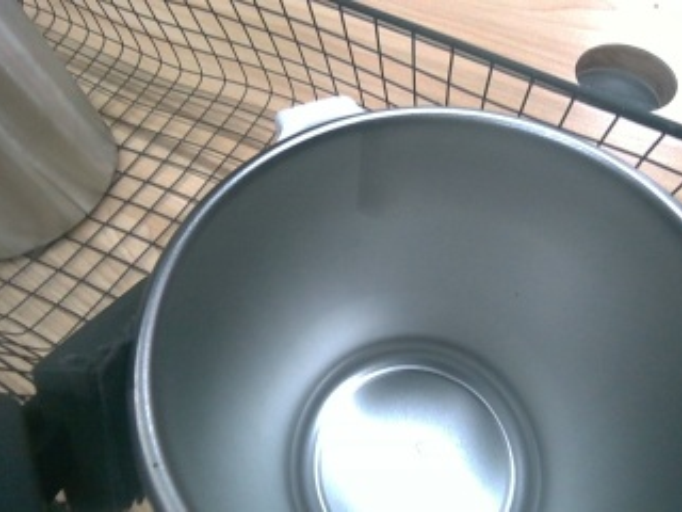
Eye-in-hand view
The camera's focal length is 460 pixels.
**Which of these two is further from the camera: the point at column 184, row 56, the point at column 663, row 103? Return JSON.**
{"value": "point at column 184, row 56"}

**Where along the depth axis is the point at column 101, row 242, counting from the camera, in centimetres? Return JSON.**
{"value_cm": 20}

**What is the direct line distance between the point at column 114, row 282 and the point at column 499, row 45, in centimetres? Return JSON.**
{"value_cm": 22}

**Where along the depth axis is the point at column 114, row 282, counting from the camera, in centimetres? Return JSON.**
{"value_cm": 20}

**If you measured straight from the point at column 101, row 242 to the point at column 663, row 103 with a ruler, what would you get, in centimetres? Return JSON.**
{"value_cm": 28}

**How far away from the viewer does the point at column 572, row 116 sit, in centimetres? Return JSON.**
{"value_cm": 21}

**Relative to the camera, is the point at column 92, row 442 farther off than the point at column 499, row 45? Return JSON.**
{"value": false}

